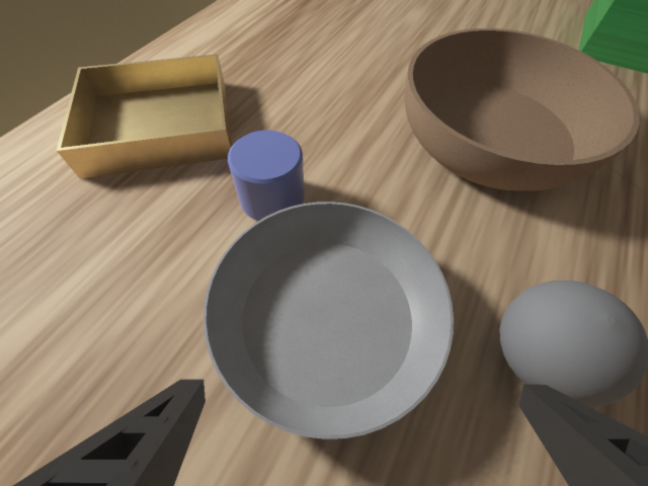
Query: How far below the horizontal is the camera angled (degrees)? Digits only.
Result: 58
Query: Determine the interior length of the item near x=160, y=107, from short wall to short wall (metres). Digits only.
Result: 0.079
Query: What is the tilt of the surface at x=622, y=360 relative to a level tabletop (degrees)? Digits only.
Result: 34
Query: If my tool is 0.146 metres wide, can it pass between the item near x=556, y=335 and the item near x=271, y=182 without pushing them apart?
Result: No.
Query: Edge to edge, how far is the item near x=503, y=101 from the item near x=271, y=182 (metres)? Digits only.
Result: 0.064
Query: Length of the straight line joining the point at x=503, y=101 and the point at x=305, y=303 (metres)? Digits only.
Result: 0.186
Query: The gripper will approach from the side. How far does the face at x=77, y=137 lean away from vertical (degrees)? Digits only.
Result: 0
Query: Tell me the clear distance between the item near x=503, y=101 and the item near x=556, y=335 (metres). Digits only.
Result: 0.053
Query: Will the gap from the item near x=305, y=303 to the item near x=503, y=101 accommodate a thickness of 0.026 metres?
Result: Yes.
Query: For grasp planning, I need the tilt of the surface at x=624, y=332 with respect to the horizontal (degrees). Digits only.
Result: 10
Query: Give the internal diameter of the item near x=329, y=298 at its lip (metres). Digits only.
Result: 0.090
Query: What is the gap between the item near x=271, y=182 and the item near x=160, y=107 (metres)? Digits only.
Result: 0.021
